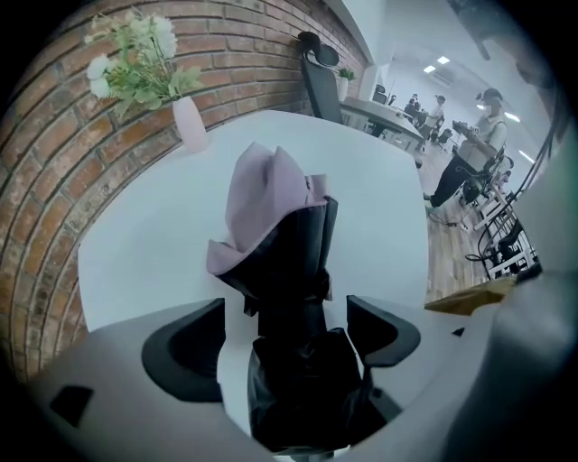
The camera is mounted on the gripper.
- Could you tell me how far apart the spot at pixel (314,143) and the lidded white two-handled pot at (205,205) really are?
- This image doesn't seem to have a lidded white two-handled pot in it.
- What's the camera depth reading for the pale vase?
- The distance between the lens and the pale vase is 21.6 cm.
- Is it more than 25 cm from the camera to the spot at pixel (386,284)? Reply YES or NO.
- NO
